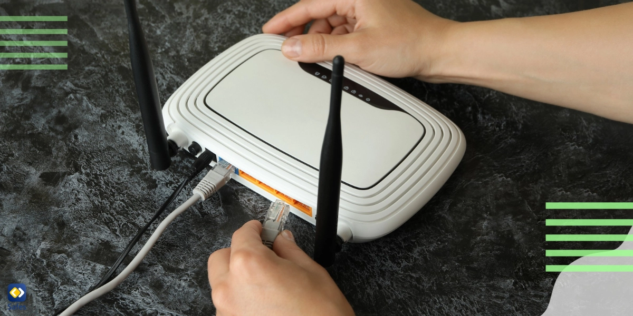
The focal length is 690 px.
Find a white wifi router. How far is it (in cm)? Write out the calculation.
Location: (291, 135)
Edge pixels: (178, 89), (446, 178)
Span in the image = √((446 - 178)² + (178 - 89)²) = 282 px
Actual span ≈ 19.3 cm
Distance from the camera = focal length × actual span / span in the image = 690 × 19.3 / 282 = 47.2 cm
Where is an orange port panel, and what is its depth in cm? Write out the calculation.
Location: (278, 194)
Edge pixels: (239, 173), (311, 213)
Span in the image = √((311 - 239)² + (213 - 173)²) = 82 px
Actual span ≈ 5.5 cm
Distance from the camera = focal length × actual span / span in the image = 690 × 5.5 / 82 = 46.3 cm
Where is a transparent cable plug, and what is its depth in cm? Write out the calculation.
Location: (274, 221)
Edge pixels: (265, 244), (282, 201)
Span in the image = √((282 - 265)² + (244 - 201)²) = 46 px
Actual span ≈ 2.9 cm
Distance from the camera = focal length × actual span / span in the image = 690 × 2.9 / 46 = 43.5 cm
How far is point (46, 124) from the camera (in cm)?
51.2
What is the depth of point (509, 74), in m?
0.516
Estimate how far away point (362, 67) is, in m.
0.532
